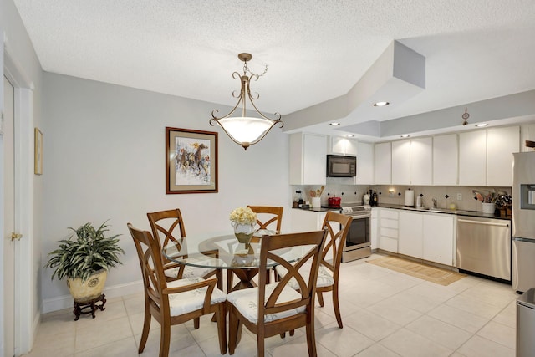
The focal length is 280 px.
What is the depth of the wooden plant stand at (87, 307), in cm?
270.2
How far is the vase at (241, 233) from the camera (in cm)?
249.8
